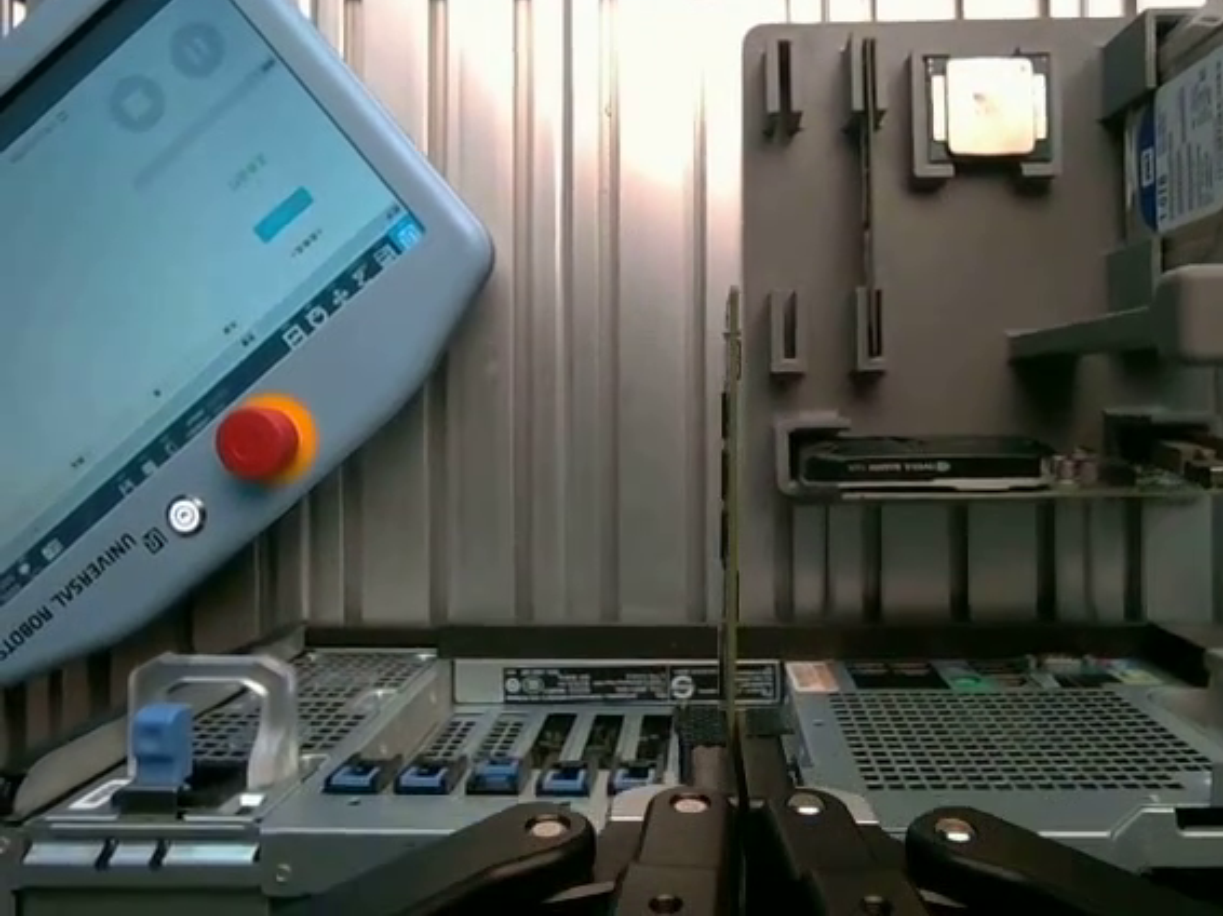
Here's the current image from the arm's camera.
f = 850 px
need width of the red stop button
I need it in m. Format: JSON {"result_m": 0.031}
